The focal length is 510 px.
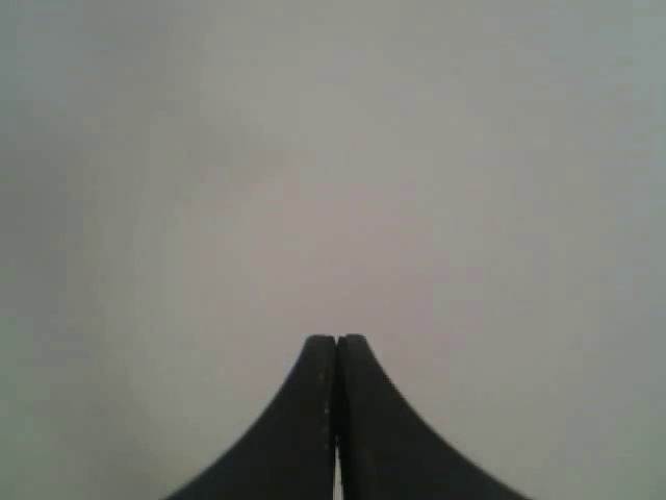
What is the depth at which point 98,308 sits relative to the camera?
0.389 metres

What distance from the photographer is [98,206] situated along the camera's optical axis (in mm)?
344

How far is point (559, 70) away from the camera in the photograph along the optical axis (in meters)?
0.313

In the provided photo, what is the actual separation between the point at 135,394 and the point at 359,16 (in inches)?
13.60

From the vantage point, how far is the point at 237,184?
0.341 metres

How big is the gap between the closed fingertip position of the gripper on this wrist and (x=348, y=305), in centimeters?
28.1

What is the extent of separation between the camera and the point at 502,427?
1.484 ft

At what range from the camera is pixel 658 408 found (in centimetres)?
45.1

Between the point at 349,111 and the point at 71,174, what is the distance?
0.182 m

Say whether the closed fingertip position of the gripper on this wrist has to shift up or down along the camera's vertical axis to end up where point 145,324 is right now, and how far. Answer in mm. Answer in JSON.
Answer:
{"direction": "down", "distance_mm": 39}

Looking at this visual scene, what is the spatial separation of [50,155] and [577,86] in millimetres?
330

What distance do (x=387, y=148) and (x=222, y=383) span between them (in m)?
0.245

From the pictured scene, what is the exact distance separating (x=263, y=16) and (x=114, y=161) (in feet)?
0.430

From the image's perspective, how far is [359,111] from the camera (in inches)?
12.72

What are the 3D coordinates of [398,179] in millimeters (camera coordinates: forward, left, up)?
(347, -45, 34)

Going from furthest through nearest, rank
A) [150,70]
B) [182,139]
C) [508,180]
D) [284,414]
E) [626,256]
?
1. [626,256]
2. [508,180]
3. [182,139]
4. [150,70]
5. [284,414]

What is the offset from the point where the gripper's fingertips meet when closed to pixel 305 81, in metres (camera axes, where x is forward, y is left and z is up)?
(0.192, 0.017, 0.123)

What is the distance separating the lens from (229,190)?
0.343 meters

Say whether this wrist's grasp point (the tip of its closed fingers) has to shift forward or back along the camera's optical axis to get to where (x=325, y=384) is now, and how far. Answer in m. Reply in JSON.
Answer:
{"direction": "back", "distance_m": 0.028}

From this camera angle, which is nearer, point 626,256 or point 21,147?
point 21,147

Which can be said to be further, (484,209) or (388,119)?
(484,209)

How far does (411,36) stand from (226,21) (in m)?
0.107

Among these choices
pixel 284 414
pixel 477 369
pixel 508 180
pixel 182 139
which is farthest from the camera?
pixel 477 369

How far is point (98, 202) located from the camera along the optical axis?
1.123ft

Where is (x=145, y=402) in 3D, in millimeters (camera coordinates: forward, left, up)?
(439, 158, -147)

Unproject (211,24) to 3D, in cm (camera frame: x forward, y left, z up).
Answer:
(29.2, 6.7, 11.6)

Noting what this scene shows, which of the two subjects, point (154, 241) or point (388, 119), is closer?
point (388, 119)
